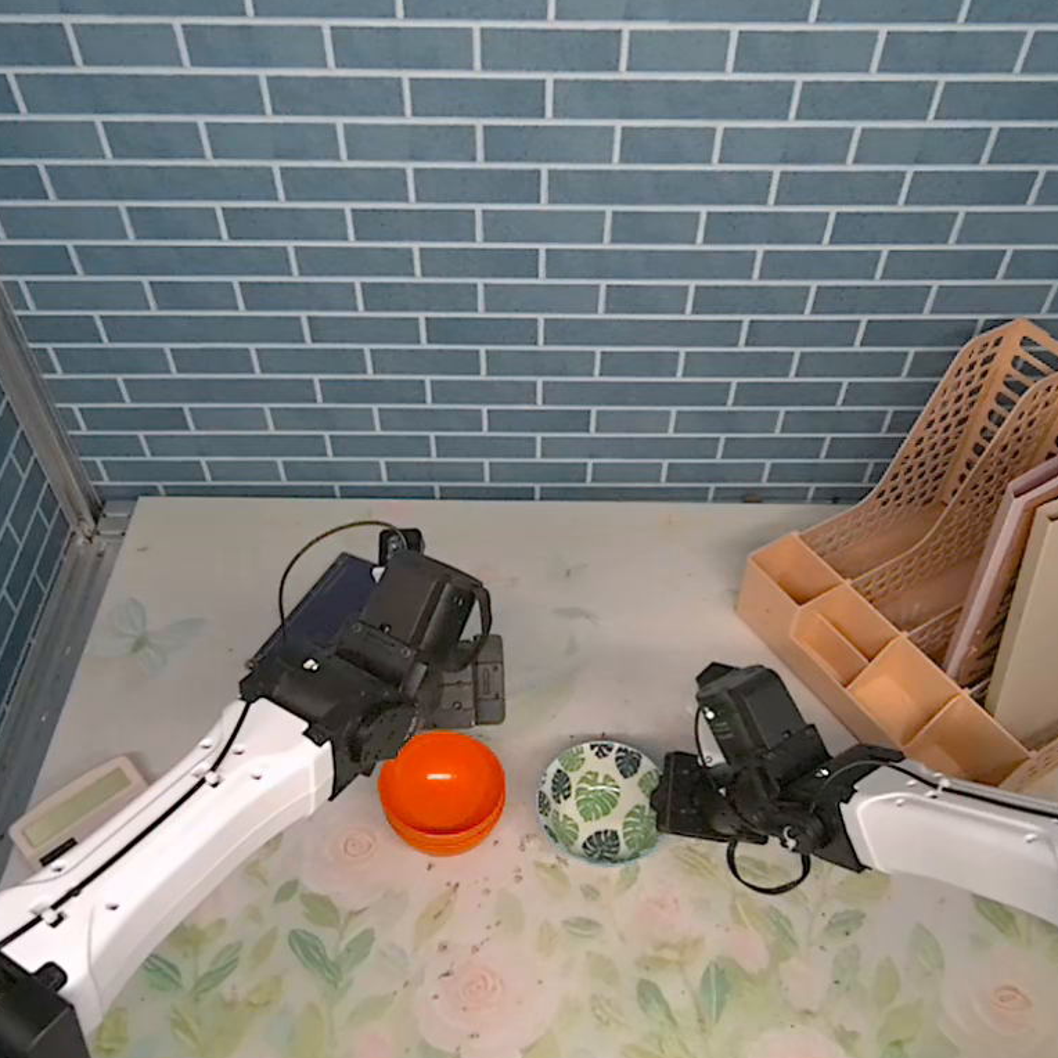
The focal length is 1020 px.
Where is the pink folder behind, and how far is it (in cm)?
(975, 643), 94.0 cm
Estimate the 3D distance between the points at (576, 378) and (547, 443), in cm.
10.2
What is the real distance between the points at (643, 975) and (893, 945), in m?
0.225
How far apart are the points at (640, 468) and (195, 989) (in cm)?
73.9
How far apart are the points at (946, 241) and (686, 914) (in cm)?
69.6
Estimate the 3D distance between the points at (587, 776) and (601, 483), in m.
0.420
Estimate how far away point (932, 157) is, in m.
0.939
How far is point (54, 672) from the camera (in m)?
1.112
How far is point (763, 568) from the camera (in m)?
1.059
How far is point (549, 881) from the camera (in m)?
0.936
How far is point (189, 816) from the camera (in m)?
0.495
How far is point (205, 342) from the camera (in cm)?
109.0
